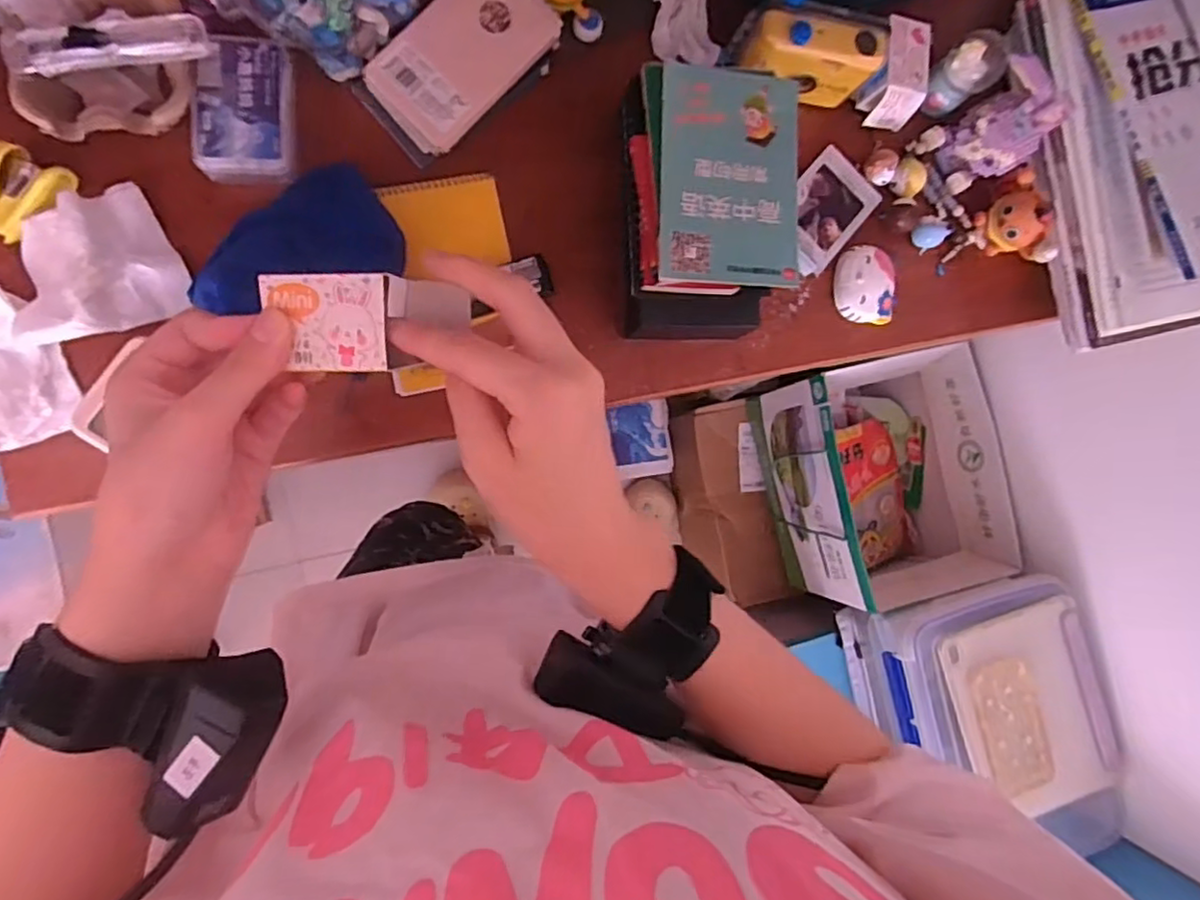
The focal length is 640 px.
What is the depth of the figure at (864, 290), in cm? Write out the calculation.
Edge pixels: (864, 244), (864, 324)
Physical span ≈ 6.8 cm
Span in the image = 324 - 244 = 80 px
Depth = focal length · physical span / span in the image = 640 · 6.8 / 80 = 54.4 cm
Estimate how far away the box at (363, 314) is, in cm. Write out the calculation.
Edge pixels: (262, 306), (471, 306)
Physical span ≈ 8.5 cm
Span in the image = 471 - 262 = 209 px
Depth = focal length · physical span / span in the image = 640 · 8.5 / 209 = 26.0 cm
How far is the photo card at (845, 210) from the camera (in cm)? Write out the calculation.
Edge pixels: (872, 186), (799, 272)
Physical span ≈ 9.5 cm
Span in the image = √((872 - 799)² + (272 - 186)²) = 113 px
Depth = focal length · physical span / span in the image = 640 · 9.5 / 113 = 53.8 cm
